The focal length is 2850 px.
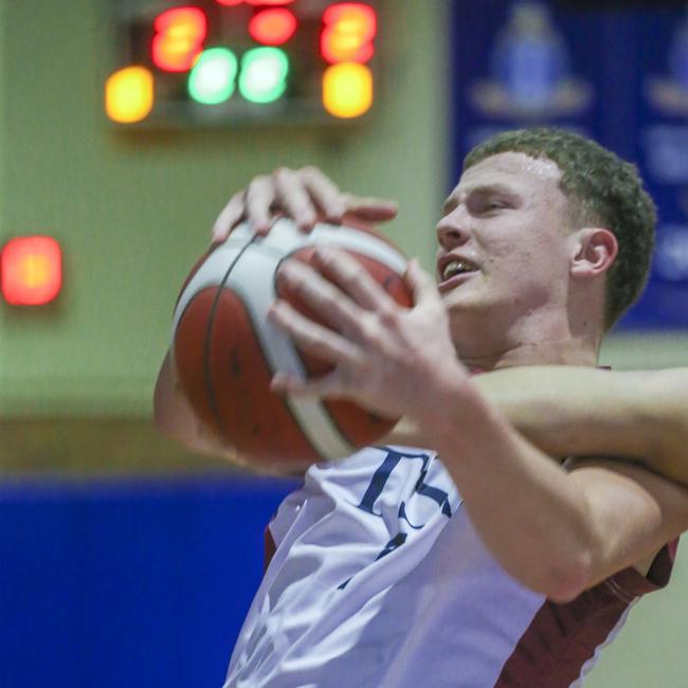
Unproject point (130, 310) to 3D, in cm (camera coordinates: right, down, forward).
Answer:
(-90, -14, 1202)

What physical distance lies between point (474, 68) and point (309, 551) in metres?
6.39

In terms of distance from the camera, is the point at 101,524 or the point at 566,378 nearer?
the point at 566,378

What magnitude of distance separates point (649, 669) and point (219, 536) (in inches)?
49.2

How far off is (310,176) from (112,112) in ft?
25.3

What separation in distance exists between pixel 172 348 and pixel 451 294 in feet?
2.86

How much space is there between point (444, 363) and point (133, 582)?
4.13 metres

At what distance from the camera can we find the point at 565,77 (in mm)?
10602

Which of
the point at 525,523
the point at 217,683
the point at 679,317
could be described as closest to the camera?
the point at 525,523

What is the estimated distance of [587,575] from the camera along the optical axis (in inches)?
141

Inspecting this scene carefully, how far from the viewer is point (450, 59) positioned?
10781mm

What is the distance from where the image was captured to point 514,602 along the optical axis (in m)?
4.22

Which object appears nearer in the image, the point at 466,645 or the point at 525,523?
the point at 525,523

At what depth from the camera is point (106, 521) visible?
7250 millimetres

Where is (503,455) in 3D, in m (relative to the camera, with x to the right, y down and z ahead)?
(0.19, 0.13, 3.33)

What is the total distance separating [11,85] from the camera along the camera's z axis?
40.4 ft

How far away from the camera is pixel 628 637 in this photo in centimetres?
765

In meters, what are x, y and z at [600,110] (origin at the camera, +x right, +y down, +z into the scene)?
(0.95, -0.86, 10.51)

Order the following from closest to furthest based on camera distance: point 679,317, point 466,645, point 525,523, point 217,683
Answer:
point 525,523 < point 466,645 < point 217,683 < point 679,317

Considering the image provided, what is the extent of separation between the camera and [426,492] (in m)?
4.48

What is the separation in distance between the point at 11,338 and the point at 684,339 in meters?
3.18

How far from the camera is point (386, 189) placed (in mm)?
11453
